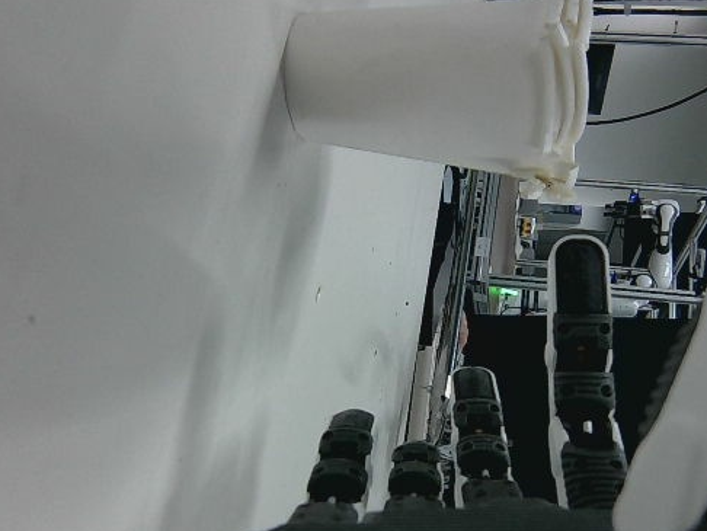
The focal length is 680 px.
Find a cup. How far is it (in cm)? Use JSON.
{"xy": [428, 86], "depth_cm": 23.8}
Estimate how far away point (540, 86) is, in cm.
22.9
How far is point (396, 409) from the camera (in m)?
0.553
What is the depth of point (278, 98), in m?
0.249
